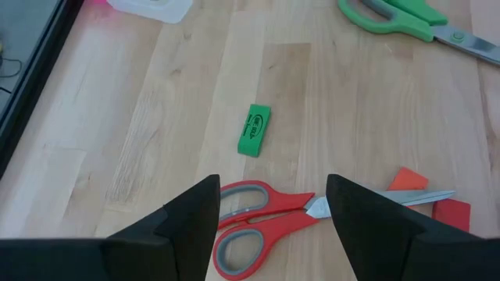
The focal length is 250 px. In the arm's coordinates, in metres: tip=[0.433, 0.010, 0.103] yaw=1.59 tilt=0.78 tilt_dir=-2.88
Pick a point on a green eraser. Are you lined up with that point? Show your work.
Green eraser: pixel (254, 129)
Where the gripper would land, going straight down: (293, 214)
Offset right in the picture ≈ -0.032 m
Offset up in the picture ≈ 0.077 m
Picture right, in the arm's axes = (cos(yaw), sin(yaw)) = (cos(1.59), sin(1.59)) = (-0.019, 1.000)
Picture up, in the arm's axes = (-sin(yaw), cos(yaw)) = (-1.000, -0.019)
Move = offset right × picture right + offset up × picture up = -0.032 × (-0.019, 1.000) + 0.077 × (-1.000, -0.019) = (-0.076, -0.033) m
New position = tip + move = (0.433, 0.010) + (-0.076, -0.033) = (0.357, -0.023) m
Length of the move = √((-0.076)² + (-0.033)²) = 0.083 m
Lined up (within 0.02 m)? 0.083 ≥ 0.02, so no
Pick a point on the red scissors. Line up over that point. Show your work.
Red scissors: pixel (262, 223)
Where the gripper would land, going straight down: (293, 214)
Offset right in the picture ≈ -0.025 m
Offset up in the picture ≈ -0.006 m
Picture right, in the arm's axes = (cos(yaw), sin(yaw)) = (cos(1.59), sin(1.59)) = (-0.019, 1.000)
Picture up, in the arm's axes = (-sin(yaw), cos(yaw)) = (-1.000, -0.019)
Move = offset right × picture right + offset up × picture up = -0.025 × (-0.019, 1.000) + (-0.006) × (-1.000, -0.019) = (0.006, -0.025) m
New position = tip + move = (0.433, 0.010) + (0.006, -0.025) = (0.439, -0.015) m
Length of the move = √(0.006² + (-0.025)²) = 0.026 m
Lined up before moving (within 0.02 m)? 0.026 ≥ 0.02, so no
